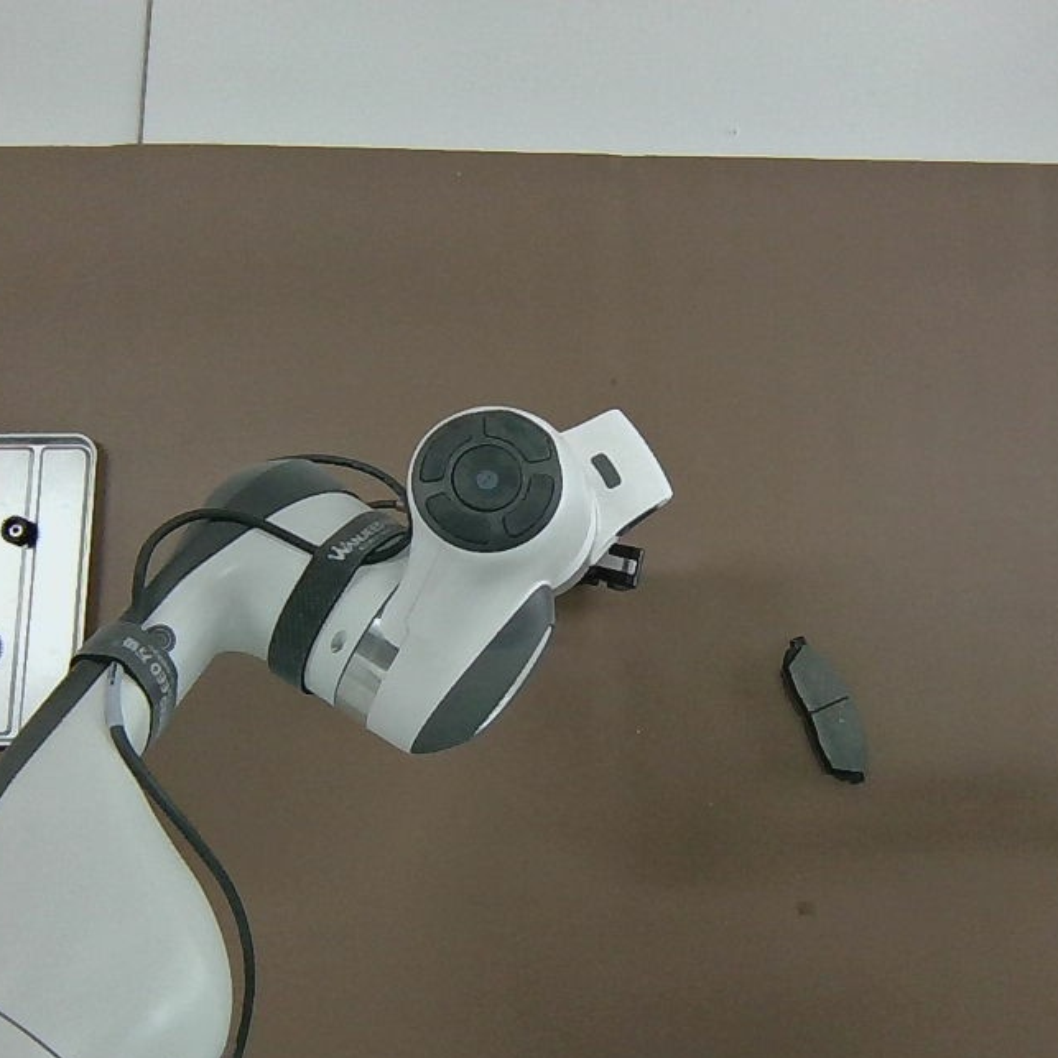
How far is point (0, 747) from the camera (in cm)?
85.0
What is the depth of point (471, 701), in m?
0.56
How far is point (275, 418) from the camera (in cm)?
89.5
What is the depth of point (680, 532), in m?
0.89
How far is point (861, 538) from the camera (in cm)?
88.8
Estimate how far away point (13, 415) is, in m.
0.89
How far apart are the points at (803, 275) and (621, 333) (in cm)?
15.9
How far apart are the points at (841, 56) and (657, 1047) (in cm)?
81.1
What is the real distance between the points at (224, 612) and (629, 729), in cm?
38.8
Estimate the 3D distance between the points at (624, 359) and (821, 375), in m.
0.16
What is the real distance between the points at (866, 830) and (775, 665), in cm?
14.1
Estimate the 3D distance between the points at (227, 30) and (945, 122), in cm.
60.5
